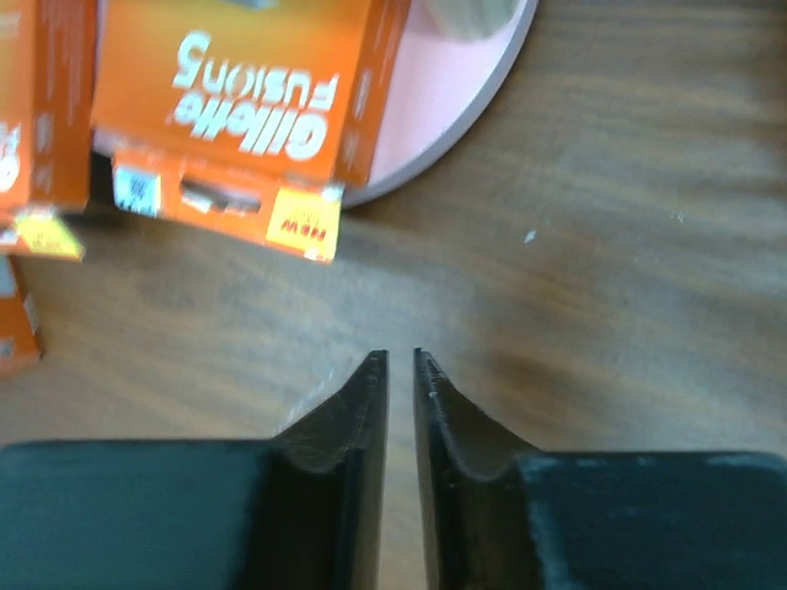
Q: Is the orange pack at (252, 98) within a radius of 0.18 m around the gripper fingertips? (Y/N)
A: Y.
